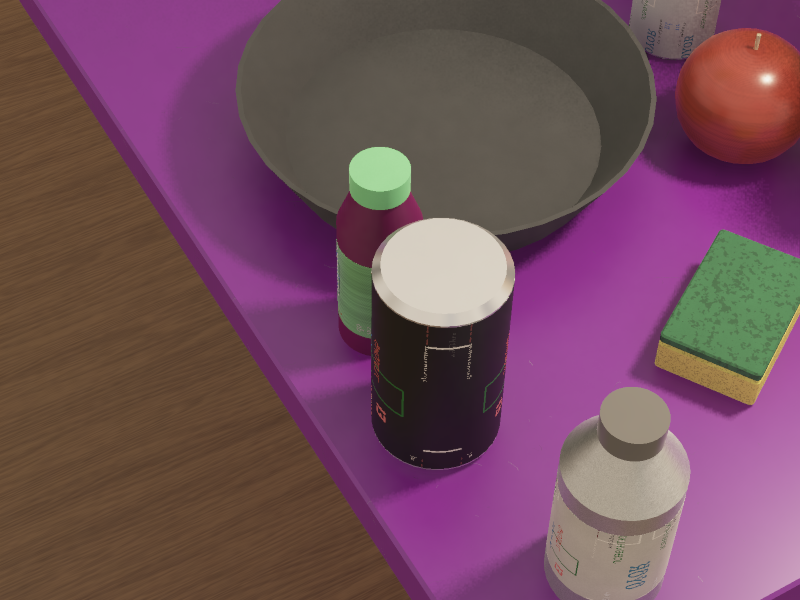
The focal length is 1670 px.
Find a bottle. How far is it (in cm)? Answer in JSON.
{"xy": [617, 501], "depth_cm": 71.9}
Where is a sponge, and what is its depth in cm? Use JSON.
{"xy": [733, 317], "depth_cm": 87.0}
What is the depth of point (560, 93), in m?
1.01
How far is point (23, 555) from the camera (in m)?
1.64
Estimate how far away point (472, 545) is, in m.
0.81
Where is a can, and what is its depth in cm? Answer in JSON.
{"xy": [439, 341], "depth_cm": 75.5}
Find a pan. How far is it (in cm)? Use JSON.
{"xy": [451, 103], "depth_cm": 100.4}
